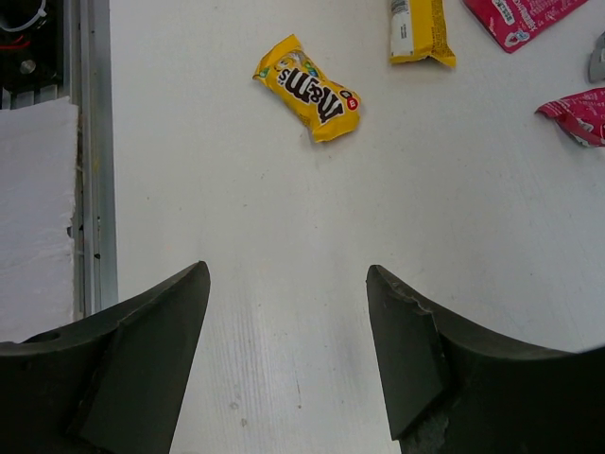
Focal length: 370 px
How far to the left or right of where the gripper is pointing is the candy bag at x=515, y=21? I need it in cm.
Right 21.5 centimetres.
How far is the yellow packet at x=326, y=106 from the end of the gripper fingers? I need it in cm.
Approximately 23.6 centimetres.
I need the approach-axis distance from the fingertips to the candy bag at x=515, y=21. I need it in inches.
Approximately 12.3 inches.
